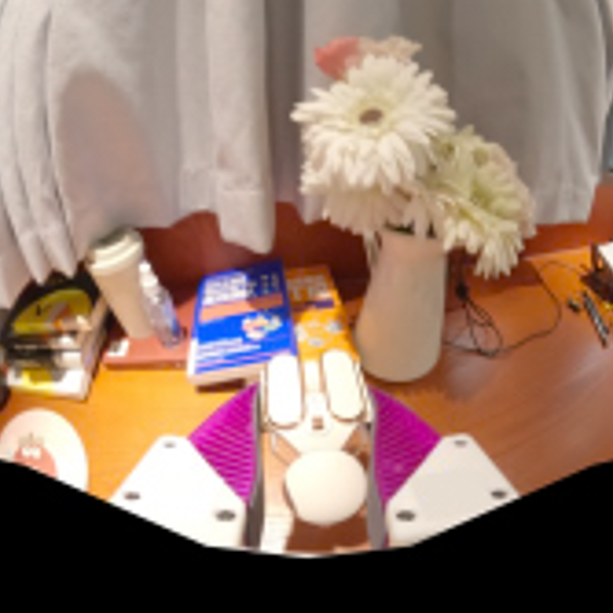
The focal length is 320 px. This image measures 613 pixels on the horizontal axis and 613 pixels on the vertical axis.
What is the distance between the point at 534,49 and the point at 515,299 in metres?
0.45

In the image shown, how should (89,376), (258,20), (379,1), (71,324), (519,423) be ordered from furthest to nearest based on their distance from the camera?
1. (89,376)
2. (71,324)
3. (519,423)
4. (379,1)
5. (258,20)

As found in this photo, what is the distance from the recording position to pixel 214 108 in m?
0.25

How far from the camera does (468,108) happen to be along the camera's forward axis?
0.36m

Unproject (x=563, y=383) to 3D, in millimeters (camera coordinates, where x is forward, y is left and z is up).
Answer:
(367, -398, -137)

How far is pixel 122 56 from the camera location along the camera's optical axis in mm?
214

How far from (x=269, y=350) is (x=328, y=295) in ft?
0.48

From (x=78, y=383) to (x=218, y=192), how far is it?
349mm

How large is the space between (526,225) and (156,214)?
1.437 feet

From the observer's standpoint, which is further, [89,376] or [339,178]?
[89,376]

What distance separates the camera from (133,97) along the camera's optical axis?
0.26 metres

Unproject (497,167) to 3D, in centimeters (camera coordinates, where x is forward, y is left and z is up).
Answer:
(22.2, -16.6, 11.5)

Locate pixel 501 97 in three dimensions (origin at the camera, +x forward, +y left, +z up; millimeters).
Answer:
(304, -268, 273)

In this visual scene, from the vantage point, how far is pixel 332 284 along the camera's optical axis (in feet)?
1.68

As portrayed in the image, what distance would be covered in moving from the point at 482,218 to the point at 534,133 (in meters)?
0.24

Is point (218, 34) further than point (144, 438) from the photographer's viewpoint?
No

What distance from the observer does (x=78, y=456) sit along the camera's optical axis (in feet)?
1.01

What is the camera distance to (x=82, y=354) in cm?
39.1

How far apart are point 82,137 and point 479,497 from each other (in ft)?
1.35

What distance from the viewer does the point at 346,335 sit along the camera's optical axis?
0.43 meters

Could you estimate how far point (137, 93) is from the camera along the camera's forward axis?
10.14 inches

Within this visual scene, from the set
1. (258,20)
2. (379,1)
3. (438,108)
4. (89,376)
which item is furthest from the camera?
(89,376)

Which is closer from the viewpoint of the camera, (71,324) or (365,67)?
(365,67)
